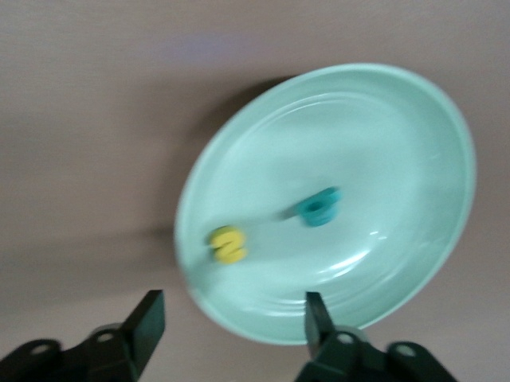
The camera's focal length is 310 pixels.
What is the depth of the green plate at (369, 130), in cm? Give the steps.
Physical size ≈ 19.9 cm
Edge pixels: (176, 242), (474, 162)
Size in pixels = √((474 − 176)² + (242 − 162)²) = 309 px
Distance = focal length × physical size ÷ size in pixels = 310 × 19.9 ÷ 309 = 20.0 cm
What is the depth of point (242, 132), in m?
0.172
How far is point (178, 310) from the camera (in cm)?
23.2
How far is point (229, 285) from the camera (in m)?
0.217
